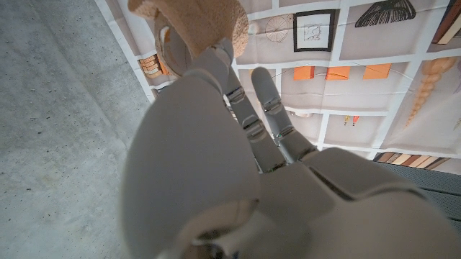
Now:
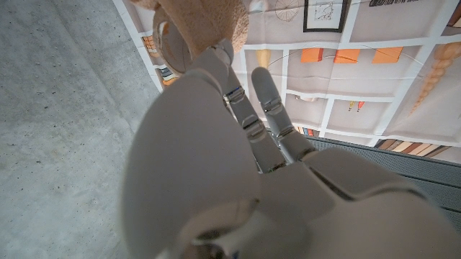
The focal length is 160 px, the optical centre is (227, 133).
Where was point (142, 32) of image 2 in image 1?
[139, 55]
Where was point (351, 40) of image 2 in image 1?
[340, 58]
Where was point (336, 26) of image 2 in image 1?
[325, 46]
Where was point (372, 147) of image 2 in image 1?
[371, 160]
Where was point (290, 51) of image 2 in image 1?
[282, 70]
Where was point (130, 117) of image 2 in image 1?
[126, 137]
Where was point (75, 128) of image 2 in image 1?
[69, 152]
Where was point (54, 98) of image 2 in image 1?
[48, 123]
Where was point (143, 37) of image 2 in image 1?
[140, 60]
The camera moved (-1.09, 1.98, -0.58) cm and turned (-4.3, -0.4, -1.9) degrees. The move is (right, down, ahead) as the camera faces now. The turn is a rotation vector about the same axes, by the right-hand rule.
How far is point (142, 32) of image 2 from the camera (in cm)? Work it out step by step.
In image 1: (139, 55)
Lens distortion: small, but non-square pixels can throw off triangulation
Estimated depth ≈ 72.9 cm
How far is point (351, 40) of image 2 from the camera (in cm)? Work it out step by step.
In image 1: (340, 58)
Lens distortion: small, but non-square pixels can throw off triangulation
Estimated depth ≈ 46.1 cm
